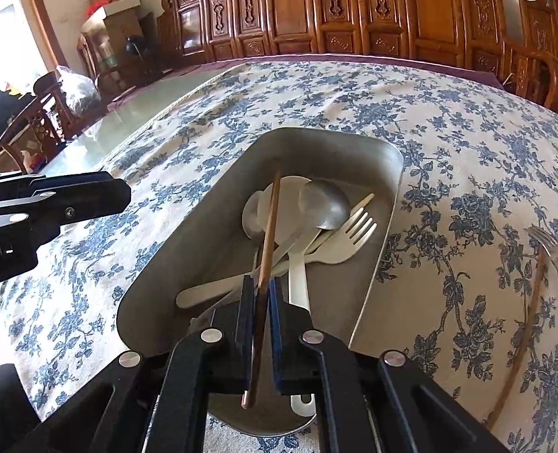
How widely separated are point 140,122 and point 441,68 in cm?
108.2

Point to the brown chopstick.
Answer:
(268,226)

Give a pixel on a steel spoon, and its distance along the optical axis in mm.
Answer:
[326,205], 196 mm

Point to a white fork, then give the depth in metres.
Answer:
[347,239], 0.185 metres

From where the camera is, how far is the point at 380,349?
140 mm

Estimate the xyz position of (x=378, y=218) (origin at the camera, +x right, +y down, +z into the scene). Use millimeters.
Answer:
(81, -6, 204)

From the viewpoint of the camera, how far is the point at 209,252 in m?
0.190

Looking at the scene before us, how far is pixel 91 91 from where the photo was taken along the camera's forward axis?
4.124 ft

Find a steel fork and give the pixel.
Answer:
(557, 255)

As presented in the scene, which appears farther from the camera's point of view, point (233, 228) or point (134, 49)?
point (134, 49)

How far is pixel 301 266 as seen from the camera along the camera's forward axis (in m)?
0.164

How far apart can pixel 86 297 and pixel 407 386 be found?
0.859 ft

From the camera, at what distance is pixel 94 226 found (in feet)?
0.884

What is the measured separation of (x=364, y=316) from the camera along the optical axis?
6.13 inches

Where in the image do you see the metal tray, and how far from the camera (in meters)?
(379, 205), 0.212 meters

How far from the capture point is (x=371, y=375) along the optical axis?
6.9cm

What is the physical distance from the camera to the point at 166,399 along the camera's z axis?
0.166 ft

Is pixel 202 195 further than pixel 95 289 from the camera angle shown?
Yes

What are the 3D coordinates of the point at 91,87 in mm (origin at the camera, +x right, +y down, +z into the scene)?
(-1260, -947, 1255)

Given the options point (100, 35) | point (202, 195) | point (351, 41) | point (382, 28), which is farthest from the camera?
point (100, 35)

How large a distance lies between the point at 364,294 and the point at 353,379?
11.0cm

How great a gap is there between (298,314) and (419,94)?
436mm
